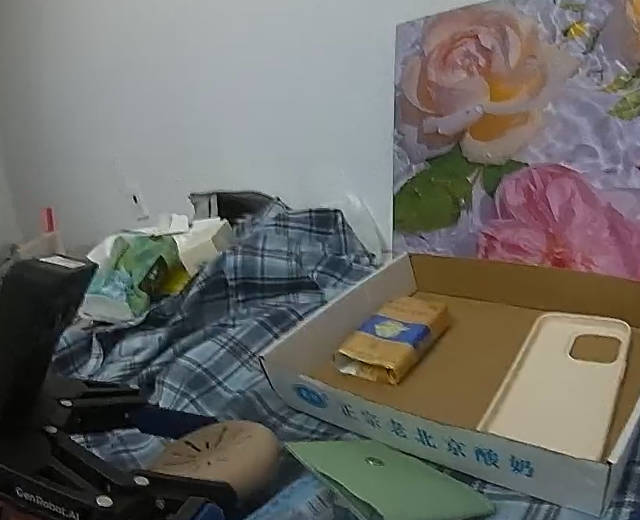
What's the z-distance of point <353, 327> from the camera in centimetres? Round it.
approx. 39 cm
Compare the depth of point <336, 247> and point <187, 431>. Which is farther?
point <336, 247>
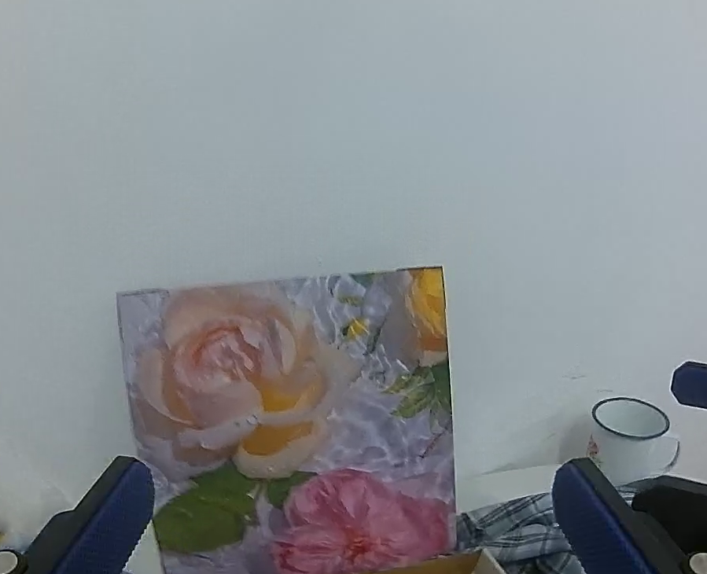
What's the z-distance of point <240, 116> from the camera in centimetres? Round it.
approx. 41 cm
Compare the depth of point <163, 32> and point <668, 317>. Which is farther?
point <668, 317>
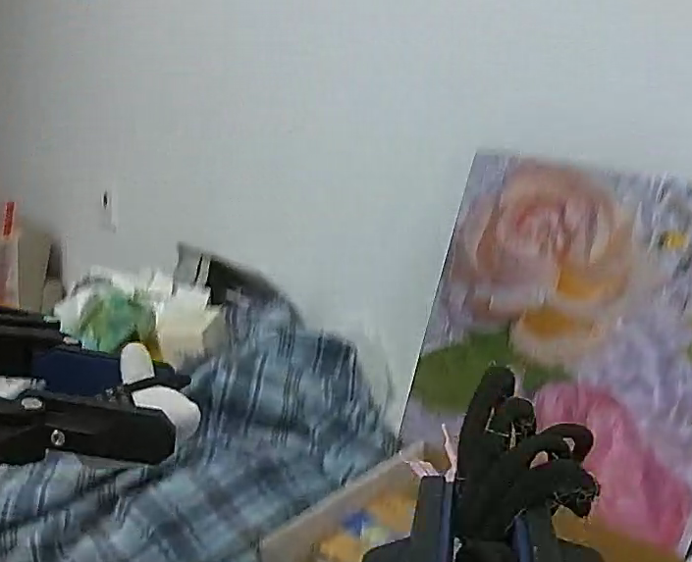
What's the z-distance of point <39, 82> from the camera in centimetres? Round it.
approx. 146 cm
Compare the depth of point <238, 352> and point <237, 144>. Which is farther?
point <237, 144>
